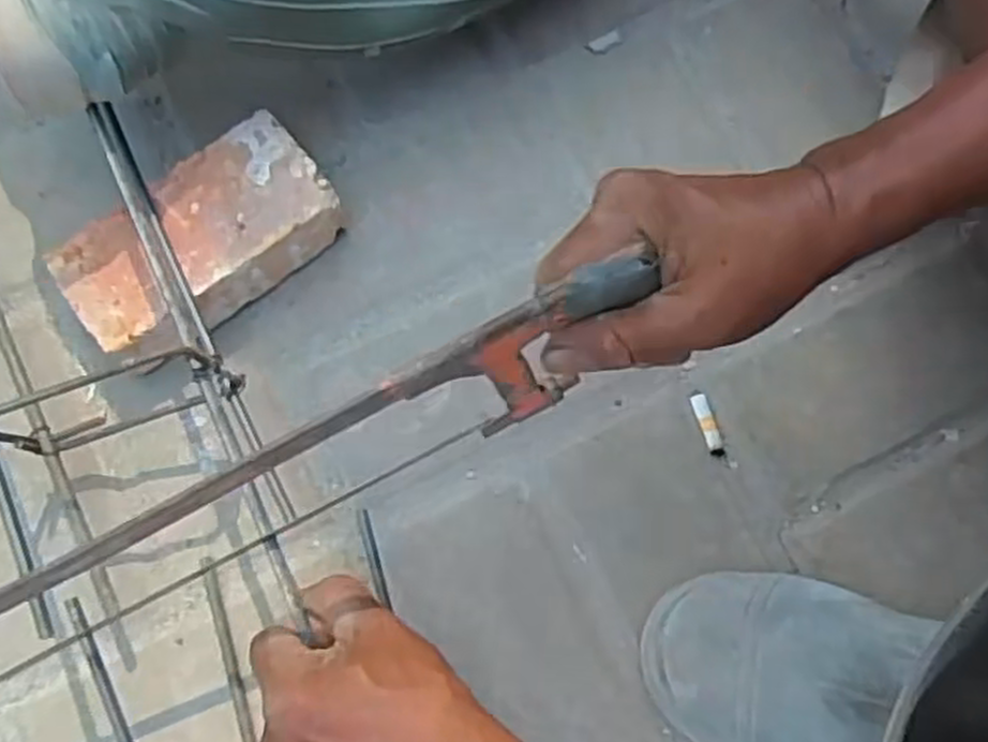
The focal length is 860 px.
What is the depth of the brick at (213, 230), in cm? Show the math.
Edges: (81, 323), (316, 162)
Real size ≈ 16.8 cm
Size in the image = √((316 - 81)² + (323 - 162)²) = 285 px
Depth = focal length × real size / size in the image = 860 × 16.8 / 285 = 50.7 cm
